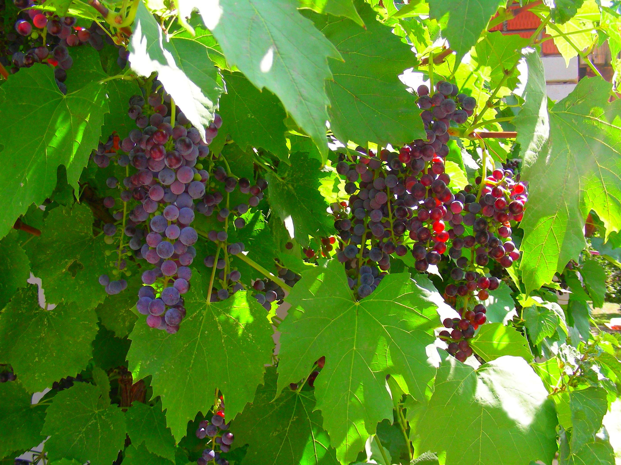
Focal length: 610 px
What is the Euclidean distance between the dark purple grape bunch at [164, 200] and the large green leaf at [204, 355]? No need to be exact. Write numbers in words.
Thirteen centimetres
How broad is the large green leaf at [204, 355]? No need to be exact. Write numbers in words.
Eleven centimetres
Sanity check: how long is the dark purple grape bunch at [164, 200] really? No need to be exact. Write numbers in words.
Eighteen centimetres
